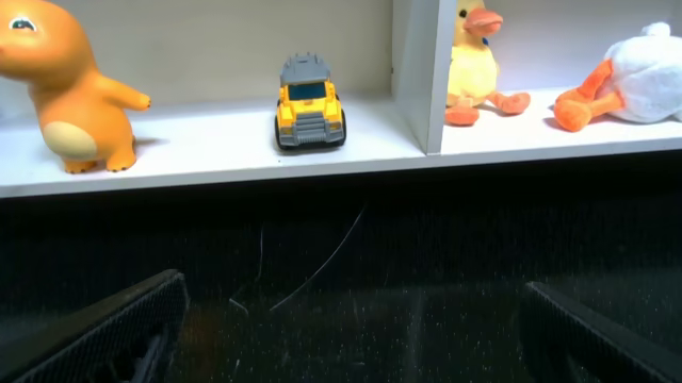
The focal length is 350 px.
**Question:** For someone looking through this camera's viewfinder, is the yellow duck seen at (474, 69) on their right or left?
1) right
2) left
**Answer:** 1)

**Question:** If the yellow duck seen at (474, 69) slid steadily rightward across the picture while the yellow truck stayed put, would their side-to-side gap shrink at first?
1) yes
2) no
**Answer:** 2)

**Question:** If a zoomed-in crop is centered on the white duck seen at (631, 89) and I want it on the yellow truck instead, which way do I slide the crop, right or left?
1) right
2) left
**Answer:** 2)

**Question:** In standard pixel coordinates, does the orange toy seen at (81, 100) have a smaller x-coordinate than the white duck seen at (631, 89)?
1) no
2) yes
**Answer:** 2)

